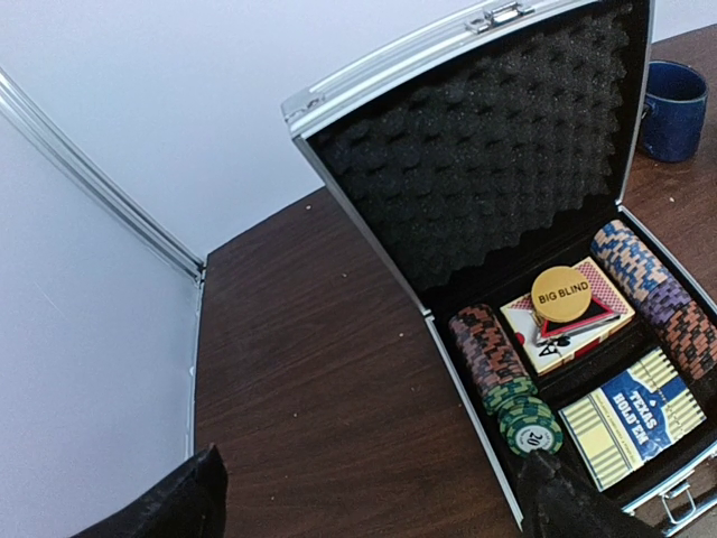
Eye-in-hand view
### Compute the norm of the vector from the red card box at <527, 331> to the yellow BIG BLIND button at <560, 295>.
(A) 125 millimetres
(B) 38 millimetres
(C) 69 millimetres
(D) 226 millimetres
B

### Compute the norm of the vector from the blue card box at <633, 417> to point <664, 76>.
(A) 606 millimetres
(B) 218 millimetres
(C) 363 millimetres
C

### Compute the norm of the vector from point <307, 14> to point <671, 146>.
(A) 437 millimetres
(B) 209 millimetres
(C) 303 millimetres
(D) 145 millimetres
A

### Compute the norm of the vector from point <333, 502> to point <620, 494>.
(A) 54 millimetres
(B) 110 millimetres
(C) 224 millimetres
C

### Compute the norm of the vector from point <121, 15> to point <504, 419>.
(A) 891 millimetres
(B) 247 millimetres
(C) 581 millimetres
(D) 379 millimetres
C

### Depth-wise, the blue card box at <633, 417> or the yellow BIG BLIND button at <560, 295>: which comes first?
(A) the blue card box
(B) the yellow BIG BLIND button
A

